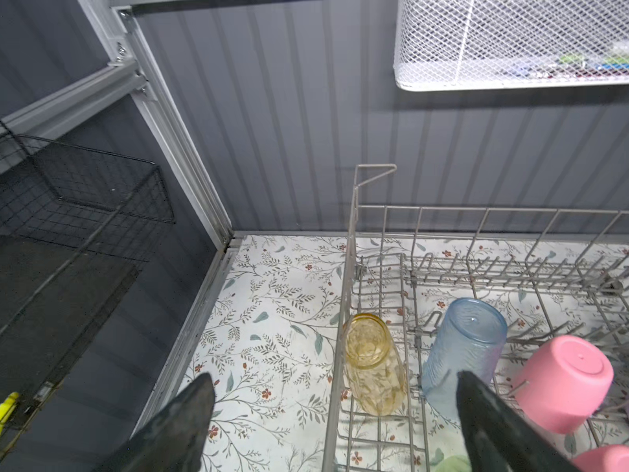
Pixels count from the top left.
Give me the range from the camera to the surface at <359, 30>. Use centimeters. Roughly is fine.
40
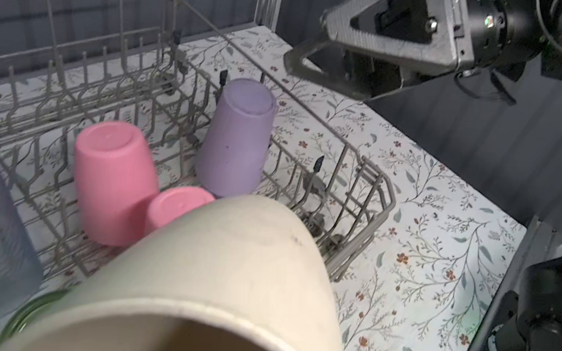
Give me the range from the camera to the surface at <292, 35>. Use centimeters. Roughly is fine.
96
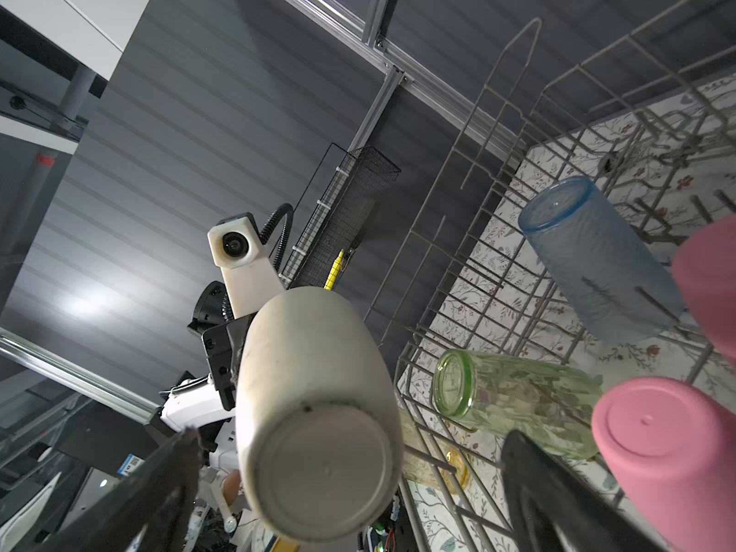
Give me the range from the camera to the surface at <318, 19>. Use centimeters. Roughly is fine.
72
